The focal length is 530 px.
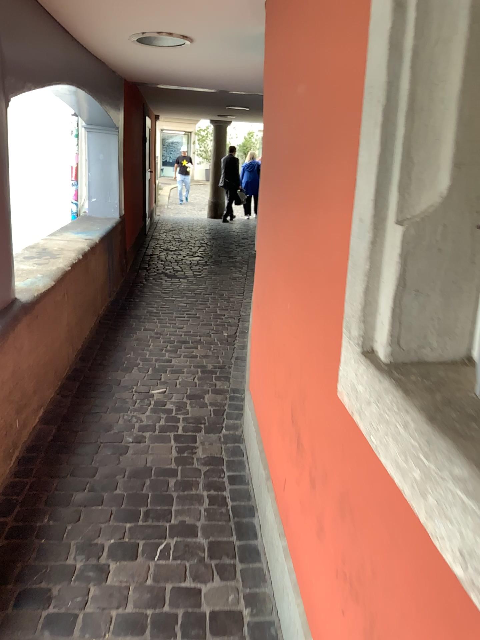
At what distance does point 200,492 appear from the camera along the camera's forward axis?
6.90ft

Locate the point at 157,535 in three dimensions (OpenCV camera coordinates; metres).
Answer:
(-0.28, 0.77, 1.86)

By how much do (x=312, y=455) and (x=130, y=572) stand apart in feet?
2.60

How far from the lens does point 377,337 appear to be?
982mm

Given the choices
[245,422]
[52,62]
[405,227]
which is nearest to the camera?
[405,227]

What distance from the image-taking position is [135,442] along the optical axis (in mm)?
2422

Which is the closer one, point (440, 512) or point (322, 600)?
point (440, 512)

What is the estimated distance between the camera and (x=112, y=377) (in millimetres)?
3090

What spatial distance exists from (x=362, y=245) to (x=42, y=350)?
1914 mm

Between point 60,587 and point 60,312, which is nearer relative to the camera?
point 60,587

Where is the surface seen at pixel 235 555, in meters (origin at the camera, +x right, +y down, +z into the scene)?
(-0.01, 0.81, 1.79)

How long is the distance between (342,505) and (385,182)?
639 mm

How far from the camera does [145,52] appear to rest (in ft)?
12.0

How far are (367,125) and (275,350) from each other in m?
0.99

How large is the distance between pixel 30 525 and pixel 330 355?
1301mm

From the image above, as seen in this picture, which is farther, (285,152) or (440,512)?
(285,152)

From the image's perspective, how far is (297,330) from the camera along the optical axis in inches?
61.3

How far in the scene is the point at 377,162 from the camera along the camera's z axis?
980mm

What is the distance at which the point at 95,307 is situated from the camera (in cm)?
397

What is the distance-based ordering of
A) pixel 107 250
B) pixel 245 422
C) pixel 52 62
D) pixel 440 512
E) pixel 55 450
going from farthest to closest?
pixel 107 250
pixel 52 62
pixel 245 422
pixel 55 450
pixel 440 512

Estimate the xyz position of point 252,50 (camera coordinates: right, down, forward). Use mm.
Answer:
(90, -1753, 3549)

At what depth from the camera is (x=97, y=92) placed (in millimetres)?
3893

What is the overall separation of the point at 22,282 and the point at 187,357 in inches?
45.7
